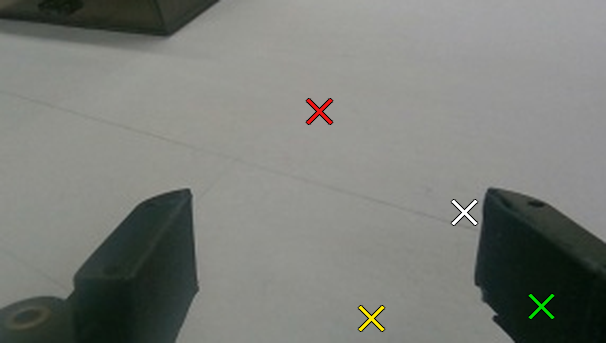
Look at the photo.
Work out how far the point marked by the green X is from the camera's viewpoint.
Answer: The point marked by the green X appears at a camera distance of 8.0 centimeters.
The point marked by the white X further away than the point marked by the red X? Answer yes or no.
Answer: no
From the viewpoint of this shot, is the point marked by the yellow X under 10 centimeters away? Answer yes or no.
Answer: no
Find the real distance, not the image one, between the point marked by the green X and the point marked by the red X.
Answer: Measured point to point, the point marked by the green X and the point marked by the red X are 18.2 centimeters apart.
